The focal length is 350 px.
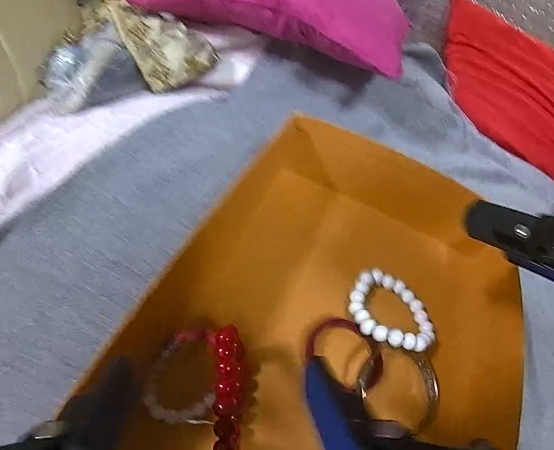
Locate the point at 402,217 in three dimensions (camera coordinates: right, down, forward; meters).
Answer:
(0.110, -0.009, 0.290)

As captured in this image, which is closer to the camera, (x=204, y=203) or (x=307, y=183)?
(x=204, y=203)

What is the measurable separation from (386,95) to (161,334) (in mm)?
439

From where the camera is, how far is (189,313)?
0.193 metres

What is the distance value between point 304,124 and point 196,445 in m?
0.238

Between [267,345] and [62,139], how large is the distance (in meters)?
0.313

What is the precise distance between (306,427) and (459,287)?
6.93 inches

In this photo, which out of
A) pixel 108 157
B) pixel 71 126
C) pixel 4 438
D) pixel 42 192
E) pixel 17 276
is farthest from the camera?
pixel 71 126

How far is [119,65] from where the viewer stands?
0.401 meters

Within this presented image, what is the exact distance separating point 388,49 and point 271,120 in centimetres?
16.7

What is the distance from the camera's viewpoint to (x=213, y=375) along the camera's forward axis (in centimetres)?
16.9

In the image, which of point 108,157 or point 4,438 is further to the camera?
point 108,157

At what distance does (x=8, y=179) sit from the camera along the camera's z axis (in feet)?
0.820

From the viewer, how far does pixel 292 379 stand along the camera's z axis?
0.581ft

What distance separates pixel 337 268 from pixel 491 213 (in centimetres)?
12.1

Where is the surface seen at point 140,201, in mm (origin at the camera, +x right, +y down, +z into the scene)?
(-107, -21, 258)

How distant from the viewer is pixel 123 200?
25.5 centimetres

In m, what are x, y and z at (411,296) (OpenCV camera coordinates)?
(0.096, 0.047, 0.228)

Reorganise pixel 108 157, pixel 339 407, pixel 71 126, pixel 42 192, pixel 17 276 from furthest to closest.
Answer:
1. pixel 71 126
2. pixel 108 157
3. pixel 42 192
4. pixel 17 276
5. pixel 339 407

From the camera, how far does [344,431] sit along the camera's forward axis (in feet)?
0.245

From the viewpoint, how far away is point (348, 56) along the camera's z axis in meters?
0.356

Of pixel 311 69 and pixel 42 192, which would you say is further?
pixel 311 69

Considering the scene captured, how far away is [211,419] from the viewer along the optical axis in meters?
0.151
